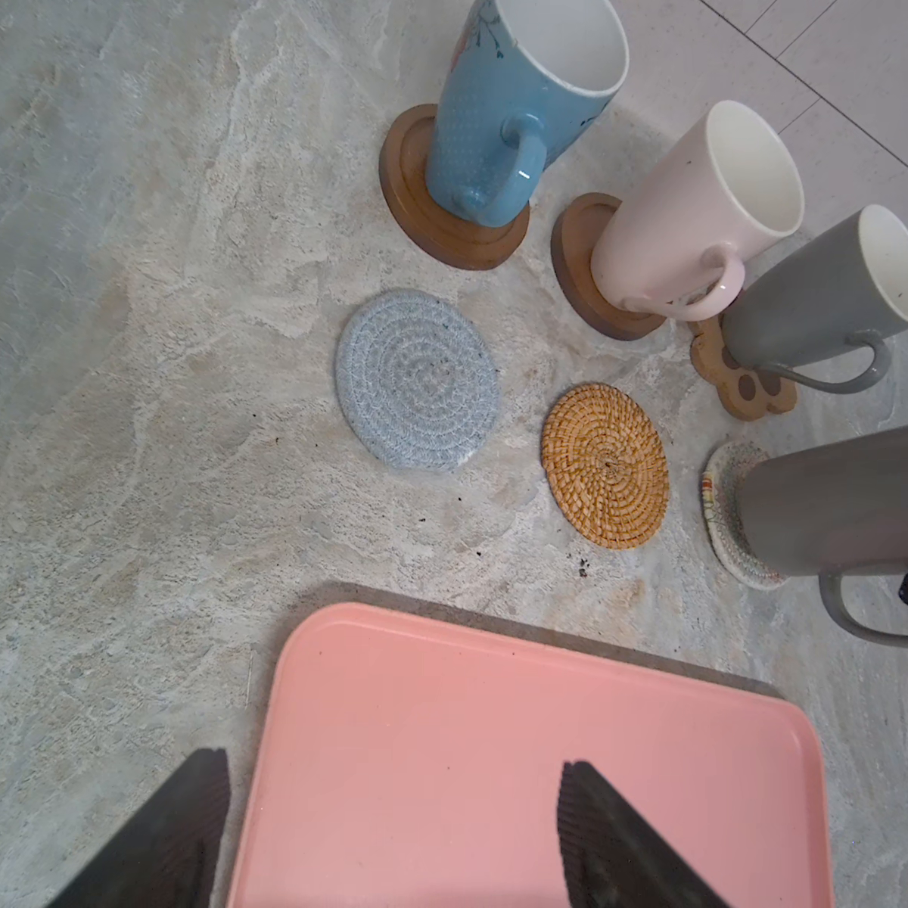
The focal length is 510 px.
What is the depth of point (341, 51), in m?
0.34
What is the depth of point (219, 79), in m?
0.30
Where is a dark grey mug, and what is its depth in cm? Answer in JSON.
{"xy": [848, 291], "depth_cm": 33.3}
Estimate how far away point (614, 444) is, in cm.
35.2
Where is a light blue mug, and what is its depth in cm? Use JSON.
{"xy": [500, 111], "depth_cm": 25.6}
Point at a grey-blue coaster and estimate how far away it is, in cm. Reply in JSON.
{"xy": [414, 364], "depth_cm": 30.1}
